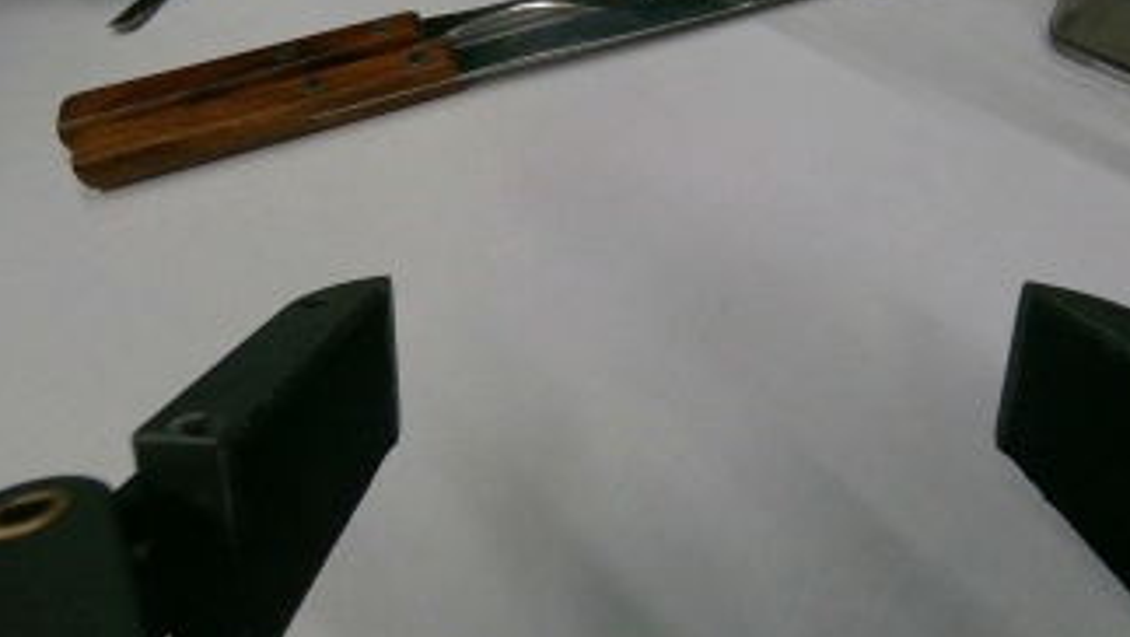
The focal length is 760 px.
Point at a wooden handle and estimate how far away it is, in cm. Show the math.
Position in the image: (187, 131)
Edges: (76, 160), (454, 57)
Size in pixels = sqrt((454 - 76)^2 + (160 - 57)^2) = 392 px
True size ≈ 9.6 cm
Depth = focal length * true size / size in pixels = 760 * 9.6 / 392 = 18.6 cm
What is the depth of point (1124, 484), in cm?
7.4
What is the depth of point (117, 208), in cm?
18.7
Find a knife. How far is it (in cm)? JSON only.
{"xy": [134, 134], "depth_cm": 18.9}
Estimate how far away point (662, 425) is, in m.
0.132
